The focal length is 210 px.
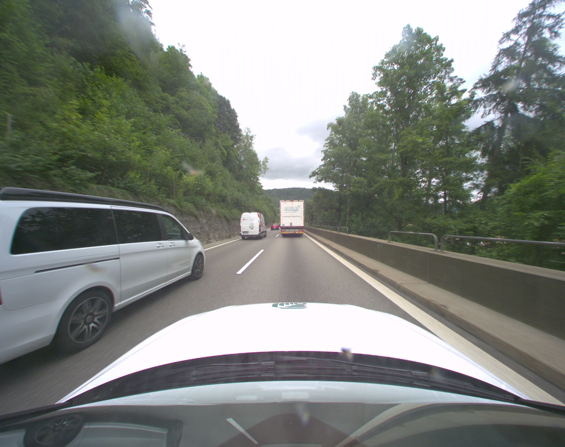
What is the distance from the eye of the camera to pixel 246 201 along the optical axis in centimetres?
3498

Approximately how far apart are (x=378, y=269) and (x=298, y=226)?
50.9 ft

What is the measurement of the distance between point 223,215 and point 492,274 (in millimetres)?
20180

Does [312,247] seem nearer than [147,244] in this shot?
No

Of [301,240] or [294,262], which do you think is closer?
[294,262]

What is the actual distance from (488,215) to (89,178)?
18544 mm

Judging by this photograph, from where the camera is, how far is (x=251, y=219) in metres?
18.8

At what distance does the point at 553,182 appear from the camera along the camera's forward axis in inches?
292

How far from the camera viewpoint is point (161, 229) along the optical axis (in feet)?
14.5

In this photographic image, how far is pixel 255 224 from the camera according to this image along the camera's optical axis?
18.7m

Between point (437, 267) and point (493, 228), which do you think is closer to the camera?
point (437, 267)

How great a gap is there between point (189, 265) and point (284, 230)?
54.8 feet

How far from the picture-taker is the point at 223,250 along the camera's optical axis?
1190cm

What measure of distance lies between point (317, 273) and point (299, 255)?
11.1ft

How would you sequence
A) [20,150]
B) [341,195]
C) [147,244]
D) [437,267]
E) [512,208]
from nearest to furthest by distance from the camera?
[147,244] → [437,267] → [20,150] → [512,208] → [341,195]

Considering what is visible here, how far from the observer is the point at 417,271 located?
519 cm

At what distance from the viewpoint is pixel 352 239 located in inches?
418

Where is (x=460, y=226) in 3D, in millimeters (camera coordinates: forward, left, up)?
(11131, -9190, -243)

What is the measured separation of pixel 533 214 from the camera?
7.28m

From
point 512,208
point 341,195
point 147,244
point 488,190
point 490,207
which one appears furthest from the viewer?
point 341,195

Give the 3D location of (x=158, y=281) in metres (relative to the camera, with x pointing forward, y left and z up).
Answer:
(4.14, 2.50, -1.15)

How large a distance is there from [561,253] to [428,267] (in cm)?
761

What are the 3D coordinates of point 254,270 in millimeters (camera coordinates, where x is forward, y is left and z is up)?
(6748, 1011, -1523)
